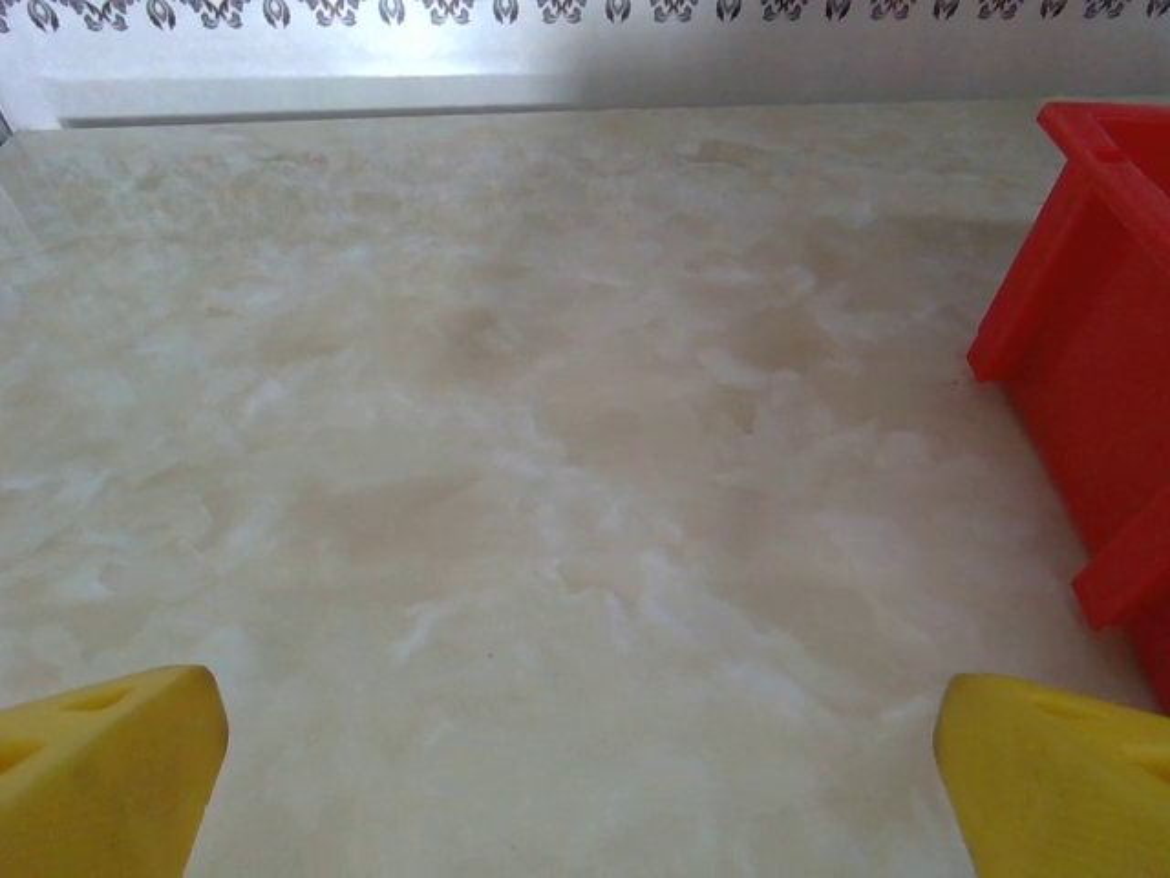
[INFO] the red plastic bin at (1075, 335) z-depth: 20.2 cm.
